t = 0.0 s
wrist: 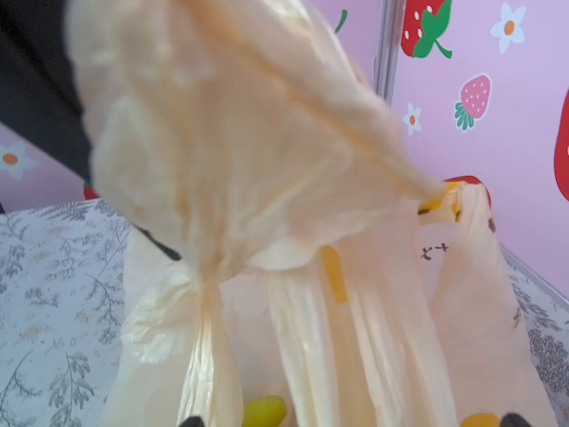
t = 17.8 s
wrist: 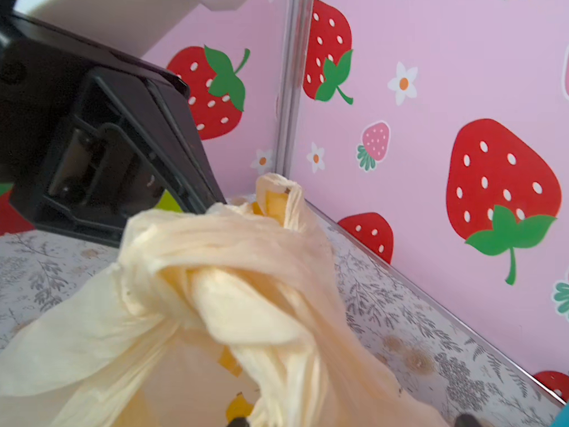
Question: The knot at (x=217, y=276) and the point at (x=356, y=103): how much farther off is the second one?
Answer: 61.2cm.

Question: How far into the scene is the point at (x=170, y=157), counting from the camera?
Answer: 15.2cm.

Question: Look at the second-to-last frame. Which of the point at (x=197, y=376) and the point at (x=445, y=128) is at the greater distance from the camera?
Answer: The point at (x=445, y=128).

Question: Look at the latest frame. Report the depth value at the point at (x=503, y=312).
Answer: 50.8cm.

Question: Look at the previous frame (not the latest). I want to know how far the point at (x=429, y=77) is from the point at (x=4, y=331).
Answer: 72.3cm.

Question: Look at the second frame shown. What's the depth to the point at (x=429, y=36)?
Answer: 55.4cm.

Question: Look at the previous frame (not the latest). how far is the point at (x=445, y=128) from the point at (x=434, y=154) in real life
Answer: 5.8cm.

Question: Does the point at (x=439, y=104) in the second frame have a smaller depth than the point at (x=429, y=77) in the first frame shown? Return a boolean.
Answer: True

